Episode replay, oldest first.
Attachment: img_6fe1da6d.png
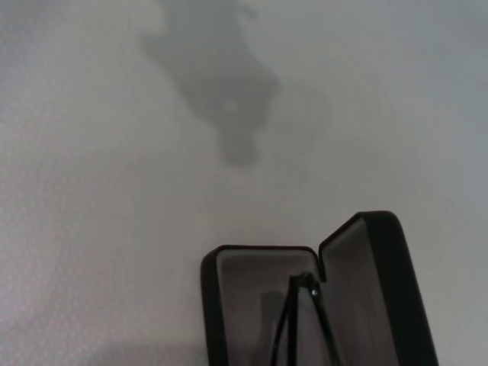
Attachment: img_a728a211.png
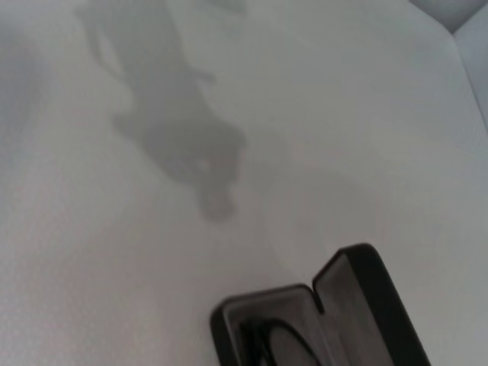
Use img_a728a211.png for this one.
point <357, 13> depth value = 55.3 cm
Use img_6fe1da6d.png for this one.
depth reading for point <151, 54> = 25.2 cm
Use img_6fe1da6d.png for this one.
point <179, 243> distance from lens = 22.2 cm
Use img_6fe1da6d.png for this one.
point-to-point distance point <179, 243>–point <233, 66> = 12.2 cm
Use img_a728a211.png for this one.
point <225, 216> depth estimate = 28.4 cm
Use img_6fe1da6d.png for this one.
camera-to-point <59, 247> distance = 19.1 cm
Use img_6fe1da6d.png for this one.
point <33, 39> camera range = 21.6 cm
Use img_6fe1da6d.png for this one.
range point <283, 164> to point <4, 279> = 16.2 cm
